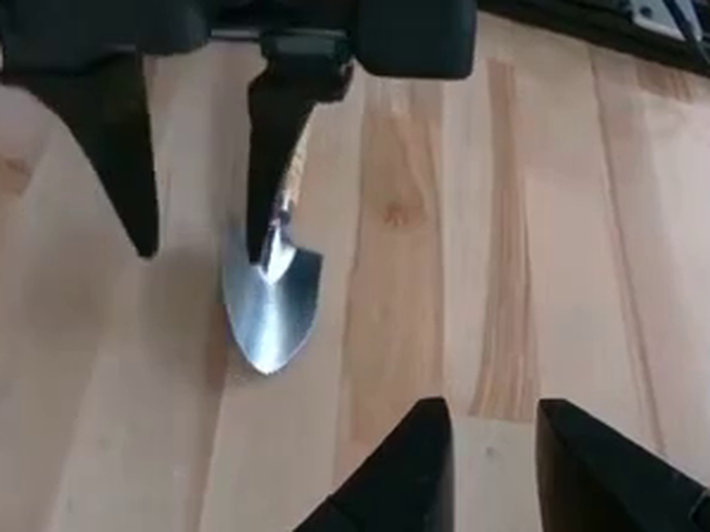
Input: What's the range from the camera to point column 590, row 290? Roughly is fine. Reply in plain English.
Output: It's about 0.37 m away.
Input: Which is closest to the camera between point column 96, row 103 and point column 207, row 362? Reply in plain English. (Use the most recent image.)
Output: point column 96, row 103
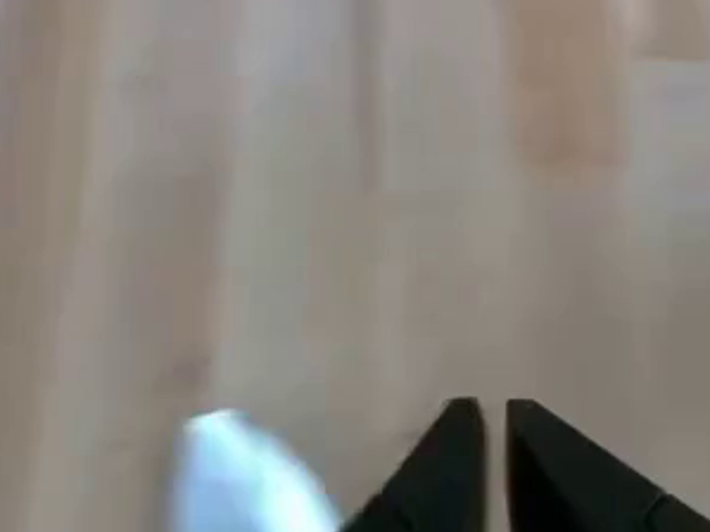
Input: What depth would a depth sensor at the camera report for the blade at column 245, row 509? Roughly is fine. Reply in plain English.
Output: 0.21 m or so.
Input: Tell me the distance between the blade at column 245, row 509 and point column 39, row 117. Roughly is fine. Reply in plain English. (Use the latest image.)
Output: Somewhere around 0.14 m.
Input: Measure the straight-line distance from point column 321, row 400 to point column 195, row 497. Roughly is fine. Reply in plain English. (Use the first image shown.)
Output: It's about 0.06 m.
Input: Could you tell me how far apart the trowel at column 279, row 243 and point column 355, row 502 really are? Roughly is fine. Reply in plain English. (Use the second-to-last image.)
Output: Looks like 0.23 m.
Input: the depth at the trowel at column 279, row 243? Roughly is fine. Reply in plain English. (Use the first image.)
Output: The camera is 0.30 m from the trowel at column 279, row 243.
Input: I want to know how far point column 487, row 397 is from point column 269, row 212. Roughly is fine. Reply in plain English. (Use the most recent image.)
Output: roughly 0.09 m
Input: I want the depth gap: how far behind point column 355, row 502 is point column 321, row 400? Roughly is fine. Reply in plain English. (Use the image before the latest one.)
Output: Depth difference is 0.22 m.
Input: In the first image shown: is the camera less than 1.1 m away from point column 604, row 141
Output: yes
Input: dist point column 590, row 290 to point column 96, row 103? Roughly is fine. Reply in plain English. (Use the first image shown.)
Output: Roughly 0.23 m.
